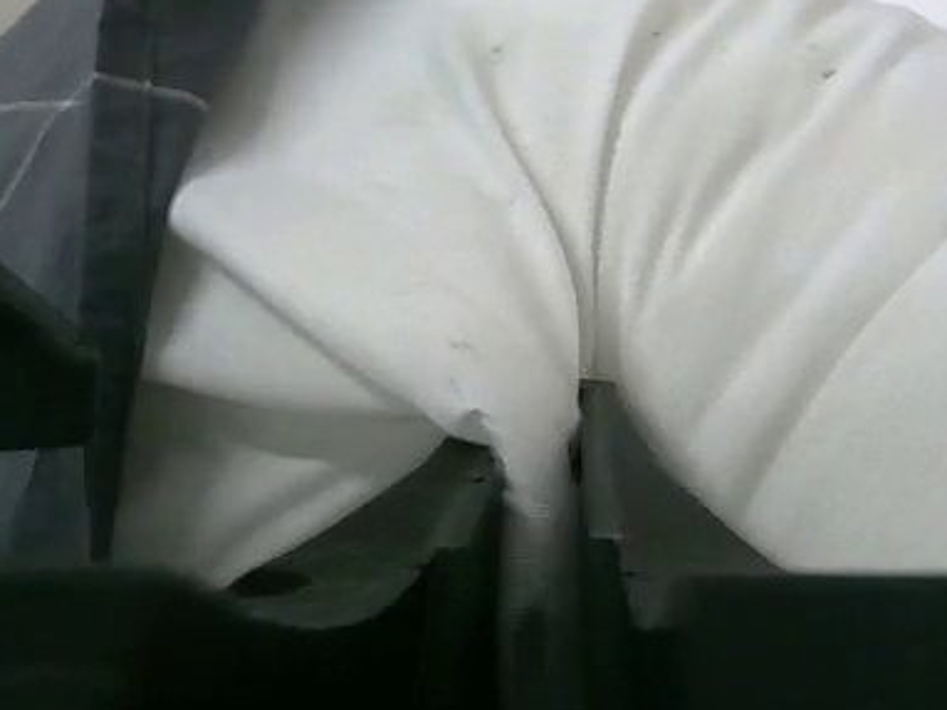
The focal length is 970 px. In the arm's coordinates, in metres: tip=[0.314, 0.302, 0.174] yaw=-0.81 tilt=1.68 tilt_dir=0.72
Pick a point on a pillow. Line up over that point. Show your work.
Pillow: at (891, 191)
Spot straight below the gripper: (552, 406)
Error right in the picture ≈ 0.057 m
Error up in the picture ≈ 0.027 m
Picture right, in the arm's axes = (cos(yaw), sin(yaw)) = (cos(-0.81), sin(-0.81)) = (0.689, -0.724)
Picture up, in the arm's axes = (-sin(yaw), cos(yaw)) = (0.724, 0.689)
Move = error right * picture right + error up * picture up = 0.057 * (0.689, -0.724) + 0.027 * (0.724, 0.689) = (0.059, -0.023) m
Target = tip + move = (0.314, 0.302) + (0.059, -0.023) = (0.373, 0.279) m
Distance to move = sqrt(0.059^2 + (-0.023)^2) = 0.063 m
Already lined up (within 0.02 m)? 0.063 >= 0.02, so no
